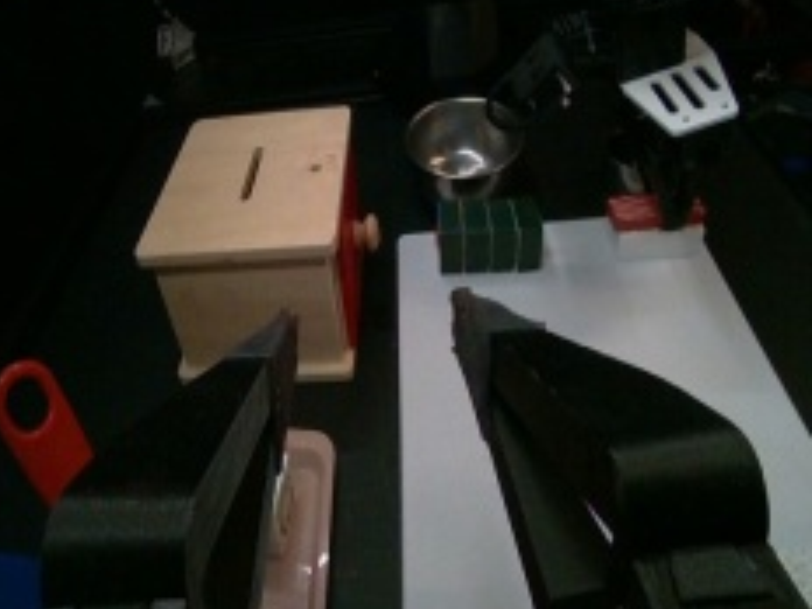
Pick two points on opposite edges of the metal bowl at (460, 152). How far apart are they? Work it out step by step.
Actual size ≈ 12.3 cm
Edge pixels: (407, 148), (519, 148)
Apparent size = 519 - 407 = 112 px
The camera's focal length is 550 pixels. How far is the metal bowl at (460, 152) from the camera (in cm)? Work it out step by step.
Depth = focal length × actual size / apparent size = 550 × 12.3 / 112 = 60.4 cm
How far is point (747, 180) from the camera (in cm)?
55.3
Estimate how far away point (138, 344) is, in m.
0.509
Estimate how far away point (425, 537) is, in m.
0.365
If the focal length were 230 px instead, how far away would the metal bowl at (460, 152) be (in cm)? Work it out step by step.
Depth = focal length × actual size / apparent size = 230 × 12.3 / 112 = 25.3 cm
